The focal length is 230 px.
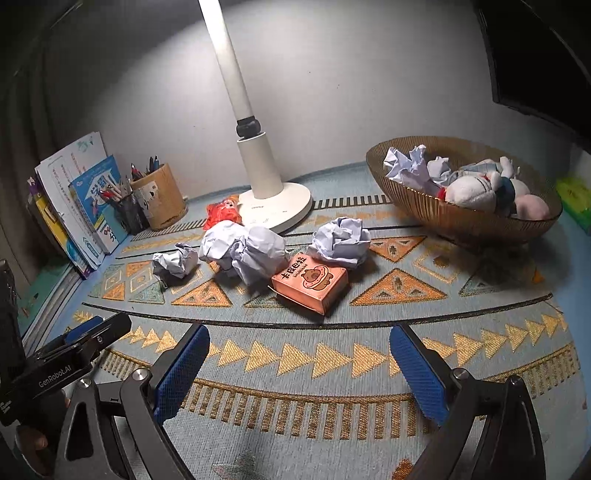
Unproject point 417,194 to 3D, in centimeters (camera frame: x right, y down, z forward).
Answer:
(9.8, -5.5, 16.1)

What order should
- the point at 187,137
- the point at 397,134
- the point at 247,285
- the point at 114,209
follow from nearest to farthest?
the point at 247,285 → the point at 397,134 → the point at 187,137 → the point at 114,209

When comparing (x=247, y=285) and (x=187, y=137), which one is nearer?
(x=247, y=285)

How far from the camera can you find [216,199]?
44.1 cm

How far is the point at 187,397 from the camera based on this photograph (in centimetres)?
14.6

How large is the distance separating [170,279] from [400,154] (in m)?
0.326

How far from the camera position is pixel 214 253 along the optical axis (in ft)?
0.710

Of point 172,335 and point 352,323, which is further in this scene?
point 172,335

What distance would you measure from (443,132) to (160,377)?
0.460 metres

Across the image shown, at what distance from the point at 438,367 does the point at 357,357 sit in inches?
3.36

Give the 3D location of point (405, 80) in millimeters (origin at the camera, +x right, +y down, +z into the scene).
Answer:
(171, -289, 246)

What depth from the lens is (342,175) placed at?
376 millimetres

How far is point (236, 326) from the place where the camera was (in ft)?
0.636

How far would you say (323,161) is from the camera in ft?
1.220

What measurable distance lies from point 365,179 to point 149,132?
0.462 meters

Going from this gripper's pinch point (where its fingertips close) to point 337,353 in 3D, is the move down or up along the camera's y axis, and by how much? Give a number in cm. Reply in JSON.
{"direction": "down", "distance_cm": 3.1}

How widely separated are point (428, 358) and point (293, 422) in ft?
0.324

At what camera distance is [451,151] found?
0.290 metres

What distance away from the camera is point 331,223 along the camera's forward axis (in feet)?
0.670

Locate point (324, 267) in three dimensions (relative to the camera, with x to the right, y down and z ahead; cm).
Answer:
(2.3, 0.5, 19.8)

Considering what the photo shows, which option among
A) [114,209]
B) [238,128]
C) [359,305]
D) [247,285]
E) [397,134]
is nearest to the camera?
[359,305]

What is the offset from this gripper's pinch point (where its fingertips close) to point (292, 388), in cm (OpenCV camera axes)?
(-0.5, 5.2, 1.3)

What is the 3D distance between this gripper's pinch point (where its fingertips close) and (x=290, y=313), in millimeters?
65

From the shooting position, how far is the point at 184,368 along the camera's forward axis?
3.11 inches

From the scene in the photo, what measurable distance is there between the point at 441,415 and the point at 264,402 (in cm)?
12.0

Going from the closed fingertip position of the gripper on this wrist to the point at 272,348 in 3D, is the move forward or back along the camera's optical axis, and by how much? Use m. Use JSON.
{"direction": "forward", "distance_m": 0.041}

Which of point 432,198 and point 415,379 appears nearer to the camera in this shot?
point 415,379
